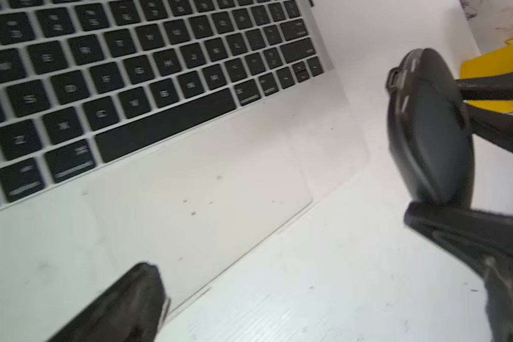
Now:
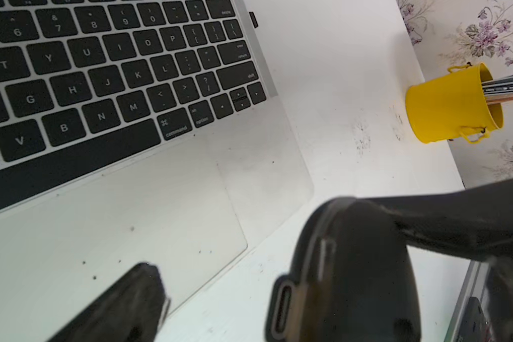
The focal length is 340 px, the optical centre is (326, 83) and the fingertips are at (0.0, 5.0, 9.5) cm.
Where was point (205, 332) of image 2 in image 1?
[279, 268]
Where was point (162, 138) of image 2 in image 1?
[238, 104]
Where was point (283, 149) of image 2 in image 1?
[340, 118]
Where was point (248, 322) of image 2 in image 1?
[315, 266]
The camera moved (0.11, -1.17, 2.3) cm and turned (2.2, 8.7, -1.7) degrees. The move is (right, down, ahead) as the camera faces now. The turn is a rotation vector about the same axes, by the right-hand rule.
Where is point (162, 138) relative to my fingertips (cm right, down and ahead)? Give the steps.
In image 1: (238, 104)
Lens distortion: small, but non-square pixels can throw off triangulation
Depth by eye ≈ 22.7 cm
Right of the camera ≈ -10.9 cm
Down from the camera ≈ 3.4 cm
Offset = (right, down, depth) - fingertips = (-10.9, 3.4, 22.7) - (0.0, 5.0, 9.5) = (-10.9, -1.6, 13.2) cm
Between the fingers? no
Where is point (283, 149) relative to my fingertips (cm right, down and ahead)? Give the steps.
In image 1: (340, 118)
Lens distortion: small, but non-square pixels can throw off triangulation
Depth by eye ≈ 30.7 cm
Right of the camera ≈ -3.8 cm
Down from the camera ≈ 5.6 cm
Offset = (right, down, depth) - fingertips = (-3.8, 5.6, 30.7) - (0.0, 5.0, 9.5) = (-3.8, 0.6, 21.2) cm
Between the fingers? no
